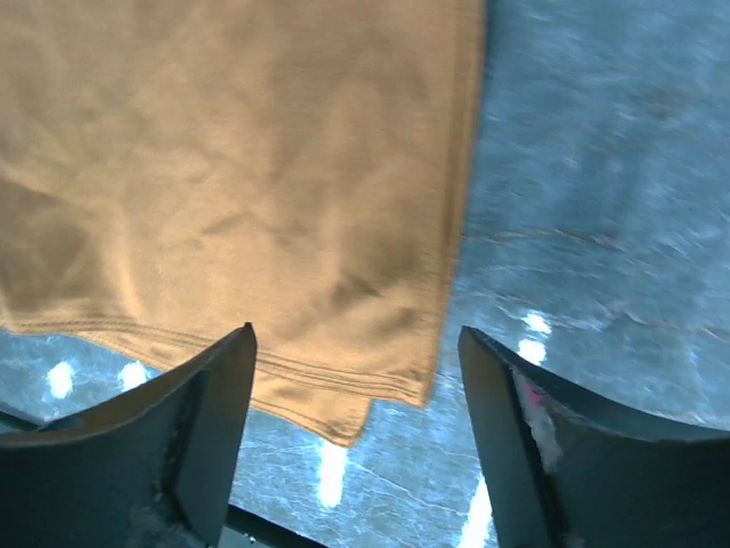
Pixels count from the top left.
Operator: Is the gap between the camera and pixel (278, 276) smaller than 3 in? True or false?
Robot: False
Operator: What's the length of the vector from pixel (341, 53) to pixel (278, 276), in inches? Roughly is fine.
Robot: 4 in
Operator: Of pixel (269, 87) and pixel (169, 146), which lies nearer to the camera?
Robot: Pixel (269, 87)
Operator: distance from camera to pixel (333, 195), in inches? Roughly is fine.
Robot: 7 in
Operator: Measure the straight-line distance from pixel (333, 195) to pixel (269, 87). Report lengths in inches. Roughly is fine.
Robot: 2 in
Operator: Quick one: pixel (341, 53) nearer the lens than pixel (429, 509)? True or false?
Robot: True
